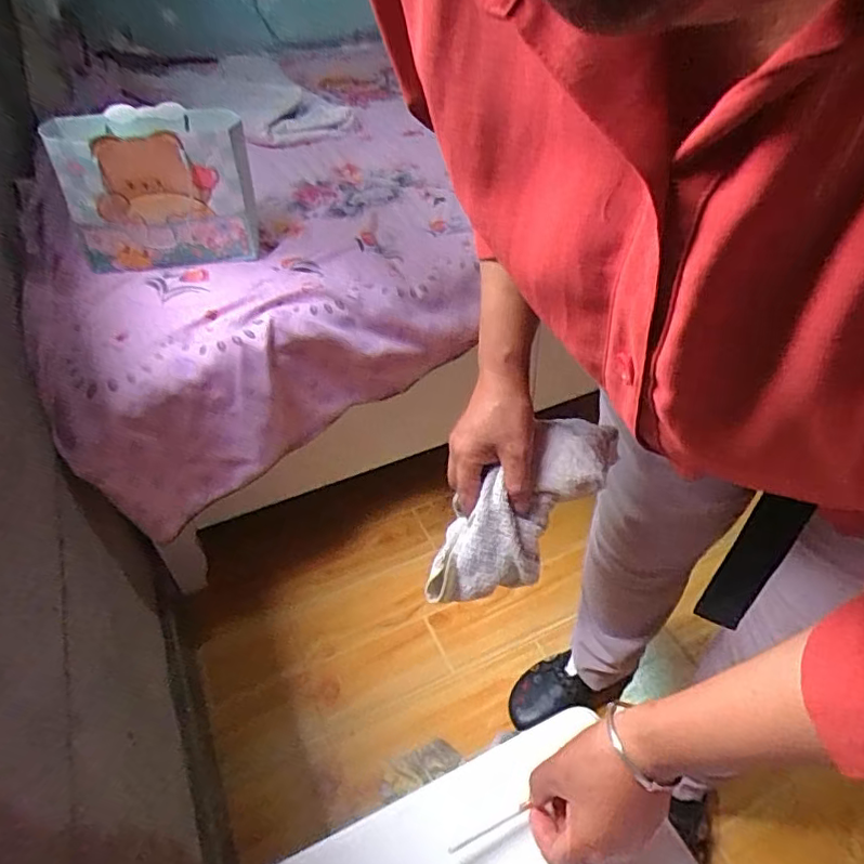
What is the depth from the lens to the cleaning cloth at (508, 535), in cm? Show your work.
Edges: (584, 420), (458, 602)
Actual size across the view ≈ 19.4 cm
Size in pixels = √((584 - 458)² + (602 - 420)²) = 221 px
Focal length ≈ 610 px
Depth = focal length · actual size / size in pixels = 610 · 19.4 / 221 = 53.5 cm
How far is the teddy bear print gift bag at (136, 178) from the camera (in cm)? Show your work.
Edges: (60, 187), (254, 187)
Actual size across the view ≈ 28.0 cm
Size in pixels = 254 - 60 = 194 px
Depth = focal length · actual size / size in pixels = 610 · 28.0 / 194 = 88.0 cm
